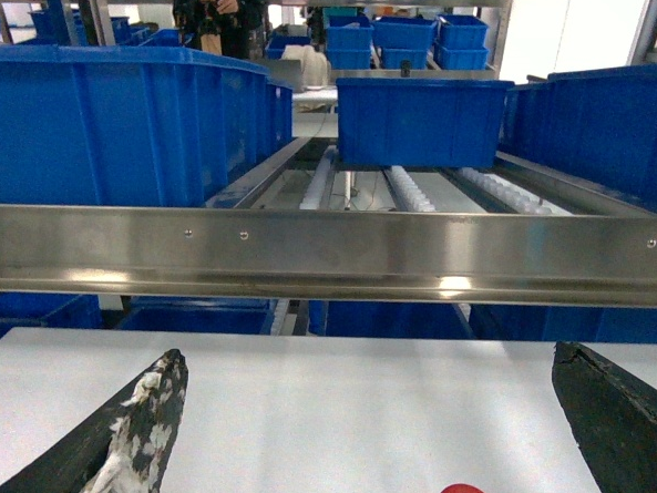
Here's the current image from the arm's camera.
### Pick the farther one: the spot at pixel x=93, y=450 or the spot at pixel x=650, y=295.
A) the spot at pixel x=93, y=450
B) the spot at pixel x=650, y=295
B

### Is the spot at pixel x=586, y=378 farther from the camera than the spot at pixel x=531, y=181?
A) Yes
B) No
B

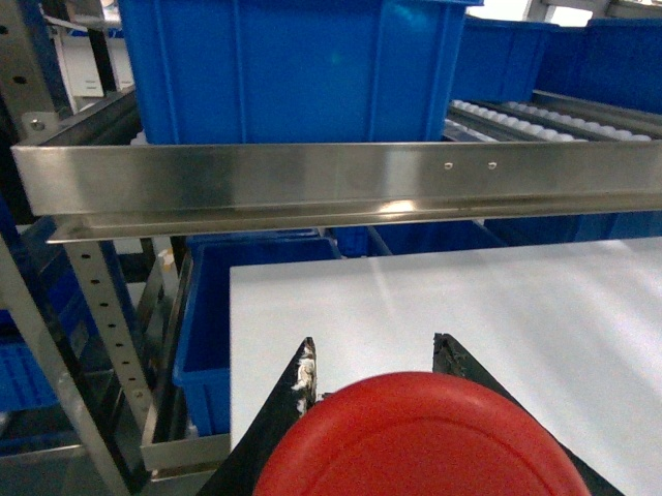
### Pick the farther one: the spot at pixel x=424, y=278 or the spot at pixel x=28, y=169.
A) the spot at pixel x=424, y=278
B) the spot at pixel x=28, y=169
A

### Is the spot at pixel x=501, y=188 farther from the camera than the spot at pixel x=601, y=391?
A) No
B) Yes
B

